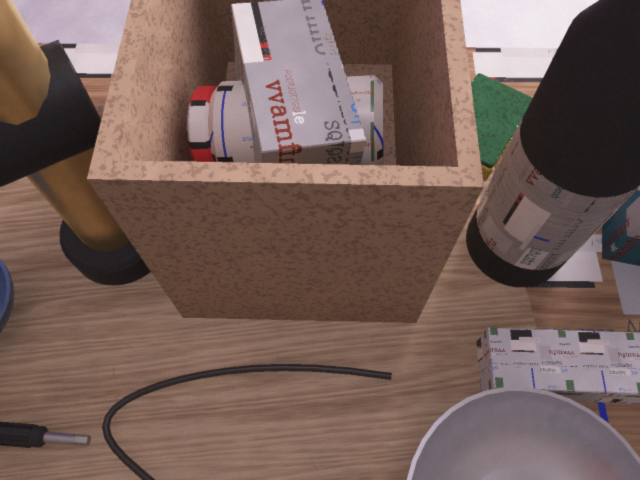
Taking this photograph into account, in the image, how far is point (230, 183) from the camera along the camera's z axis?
0.929ft

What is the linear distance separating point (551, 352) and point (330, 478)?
0.194 metres

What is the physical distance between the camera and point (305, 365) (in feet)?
1.496

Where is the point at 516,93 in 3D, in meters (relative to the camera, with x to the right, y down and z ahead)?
(0.194, -0.145, 0.552)

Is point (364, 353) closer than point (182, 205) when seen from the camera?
No

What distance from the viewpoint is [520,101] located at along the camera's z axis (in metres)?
0.548

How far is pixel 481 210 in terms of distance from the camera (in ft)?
1.520

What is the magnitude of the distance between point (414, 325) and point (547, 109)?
8.51 inches

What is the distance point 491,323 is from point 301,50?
0.274 metres

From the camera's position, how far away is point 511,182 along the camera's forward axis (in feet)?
1.298

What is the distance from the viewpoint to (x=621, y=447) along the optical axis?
0.394 metres

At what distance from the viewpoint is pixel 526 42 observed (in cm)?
166.4

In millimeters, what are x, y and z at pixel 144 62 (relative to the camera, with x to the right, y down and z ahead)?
(-104, -105, 331)

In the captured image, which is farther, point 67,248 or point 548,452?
point 67,248

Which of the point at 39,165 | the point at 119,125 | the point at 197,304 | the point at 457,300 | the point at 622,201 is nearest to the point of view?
the point at 119,125

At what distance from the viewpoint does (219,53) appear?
21.88 inches

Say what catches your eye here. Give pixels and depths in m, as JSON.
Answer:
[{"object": "box", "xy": [295, 84], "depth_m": 0.361}]

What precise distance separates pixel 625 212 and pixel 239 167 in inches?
14.03
